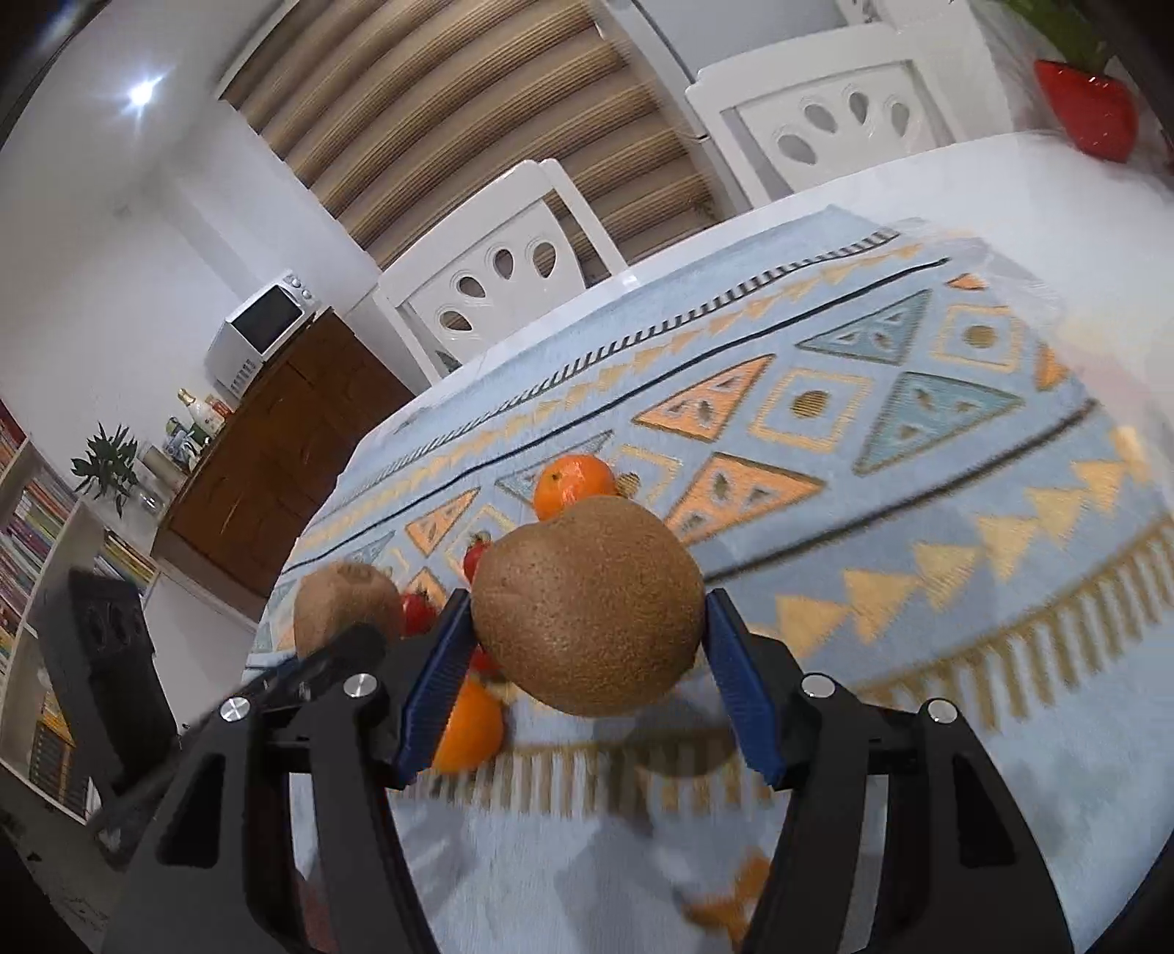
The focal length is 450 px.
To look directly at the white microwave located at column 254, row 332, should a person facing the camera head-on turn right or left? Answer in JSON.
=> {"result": "right"}
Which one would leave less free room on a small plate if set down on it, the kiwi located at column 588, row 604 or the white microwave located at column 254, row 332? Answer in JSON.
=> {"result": "the white microwave"}
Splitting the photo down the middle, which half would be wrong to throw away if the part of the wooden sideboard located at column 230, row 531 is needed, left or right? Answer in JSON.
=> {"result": "left"}
